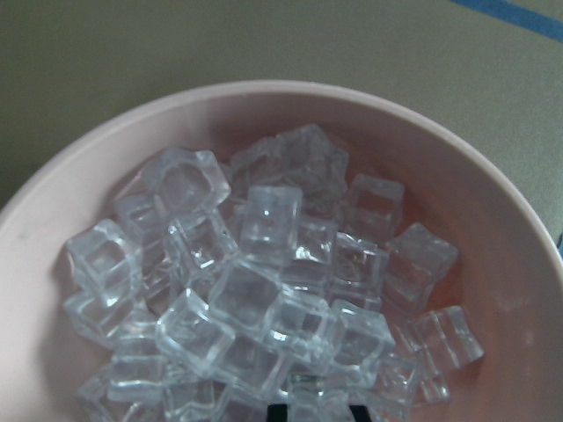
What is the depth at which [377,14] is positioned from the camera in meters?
0.216

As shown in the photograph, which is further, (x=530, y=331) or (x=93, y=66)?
(x=93, y=66)

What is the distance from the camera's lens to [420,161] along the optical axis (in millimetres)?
141

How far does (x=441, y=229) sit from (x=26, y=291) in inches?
6.31

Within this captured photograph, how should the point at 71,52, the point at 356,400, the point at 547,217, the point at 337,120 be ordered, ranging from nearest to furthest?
the point at 337,120
the point at 356,400
the point at 71,52
the point at 547,217

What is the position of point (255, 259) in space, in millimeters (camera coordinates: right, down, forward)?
(-11, 20, 159)

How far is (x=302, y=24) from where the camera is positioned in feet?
0.700

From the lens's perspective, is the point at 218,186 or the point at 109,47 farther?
the point at 109,47

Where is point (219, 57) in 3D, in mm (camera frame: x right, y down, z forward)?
(-33, -79, 212)

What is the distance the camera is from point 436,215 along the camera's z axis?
0.167 meters

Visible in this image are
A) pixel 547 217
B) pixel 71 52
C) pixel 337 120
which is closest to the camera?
pixel 337 120

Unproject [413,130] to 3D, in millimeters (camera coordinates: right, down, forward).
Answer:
(40, -24, 125)

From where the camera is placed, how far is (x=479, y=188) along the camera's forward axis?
132 millimetres

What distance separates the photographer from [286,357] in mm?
155

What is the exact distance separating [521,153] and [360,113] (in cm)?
14.7

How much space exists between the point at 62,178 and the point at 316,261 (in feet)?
0.317

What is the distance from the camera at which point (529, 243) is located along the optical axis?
0.131 metres

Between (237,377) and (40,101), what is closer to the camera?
(237,377)

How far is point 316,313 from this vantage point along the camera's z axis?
0.528 ft

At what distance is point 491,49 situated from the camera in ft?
0.724

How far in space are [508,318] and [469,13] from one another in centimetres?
16.1

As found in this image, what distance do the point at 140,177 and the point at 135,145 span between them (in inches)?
0.91

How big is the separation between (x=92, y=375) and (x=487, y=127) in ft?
0.768
